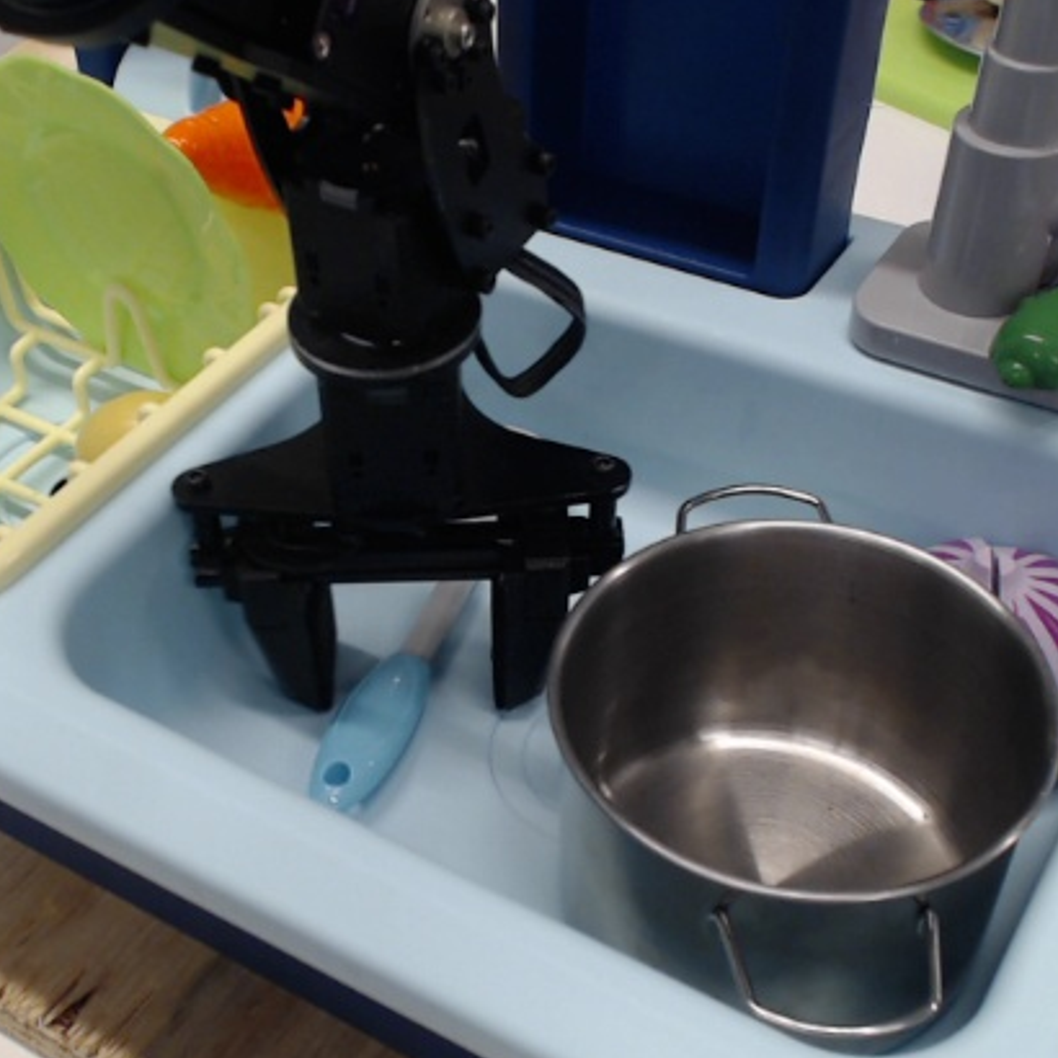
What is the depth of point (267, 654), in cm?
37.6
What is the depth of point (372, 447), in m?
0.333
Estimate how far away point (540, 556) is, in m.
0.356
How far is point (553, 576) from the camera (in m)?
0.354
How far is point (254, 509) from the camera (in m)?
0.350
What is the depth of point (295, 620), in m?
0.366
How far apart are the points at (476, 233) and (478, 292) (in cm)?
1.3
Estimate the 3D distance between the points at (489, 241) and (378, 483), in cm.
6.2
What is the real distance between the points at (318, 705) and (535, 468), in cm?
8.4
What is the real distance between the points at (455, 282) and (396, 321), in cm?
1.4
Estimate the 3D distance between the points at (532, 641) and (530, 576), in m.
0.021
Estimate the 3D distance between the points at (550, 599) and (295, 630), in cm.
6.0
